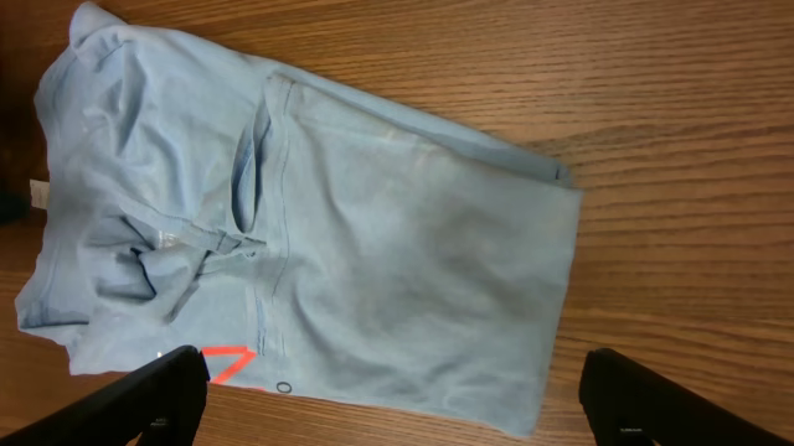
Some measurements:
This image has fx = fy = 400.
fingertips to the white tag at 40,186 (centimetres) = 44.5
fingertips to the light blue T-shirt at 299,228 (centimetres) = 23.3
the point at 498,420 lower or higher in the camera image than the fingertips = lower
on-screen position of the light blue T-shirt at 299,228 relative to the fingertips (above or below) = above
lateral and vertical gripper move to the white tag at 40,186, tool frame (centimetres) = 33.8 to the left / 5.6 down
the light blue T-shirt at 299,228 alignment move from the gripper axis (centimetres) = 7.4 to the left / 6.4 down
